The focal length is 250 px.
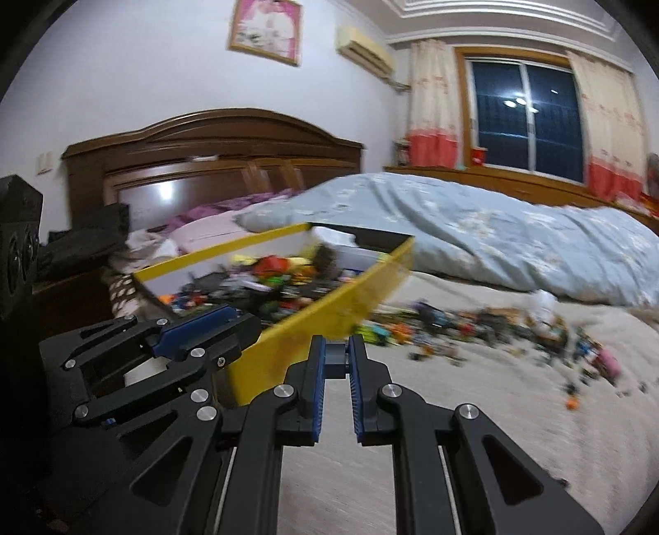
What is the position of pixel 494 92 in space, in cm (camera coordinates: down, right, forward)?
(-202.8, 177.4, 180.7)

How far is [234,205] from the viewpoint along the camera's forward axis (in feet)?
3.384

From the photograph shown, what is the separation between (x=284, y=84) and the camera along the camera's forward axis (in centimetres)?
127.3

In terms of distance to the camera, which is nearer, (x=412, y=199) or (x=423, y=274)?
(x=423, y=274)

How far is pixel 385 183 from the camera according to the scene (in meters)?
0.927

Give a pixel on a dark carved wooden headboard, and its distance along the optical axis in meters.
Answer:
(214,164), 1.015 meters

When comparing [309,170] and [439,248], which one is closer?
[439,248]

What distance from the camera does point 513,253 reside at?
484 mm

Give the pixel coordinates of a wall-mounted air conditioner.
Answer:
[365,43]

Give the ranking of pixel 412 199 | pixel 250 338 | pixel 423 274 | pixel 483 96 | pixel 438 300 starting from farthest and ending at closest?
pixel 483 96
pixel 412 199
pixel 423 274
pixel 438 300
pixel 250 338

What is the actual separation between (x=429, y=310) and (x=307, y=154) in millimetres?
1488

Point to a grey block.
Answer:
(337, 359)

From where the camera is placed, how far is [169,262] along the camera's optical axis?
1.291 feet

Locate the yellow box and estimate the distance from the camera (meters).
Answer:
(329, 312), 0.276 meters

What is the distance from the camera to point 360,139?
2.018 m

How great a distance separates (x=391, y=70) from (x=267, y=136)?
173.2cm

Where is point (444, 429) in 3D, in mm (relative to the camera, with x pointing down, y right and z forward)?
(48, 34, 62)

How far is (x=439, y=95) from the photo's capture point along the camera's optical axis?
6.387 feet

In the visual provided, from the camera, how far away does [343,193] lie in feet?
3.194

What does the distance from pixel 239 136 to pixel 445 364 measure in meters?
1.363

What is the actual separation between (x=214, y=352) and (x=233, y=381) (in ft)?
0.308
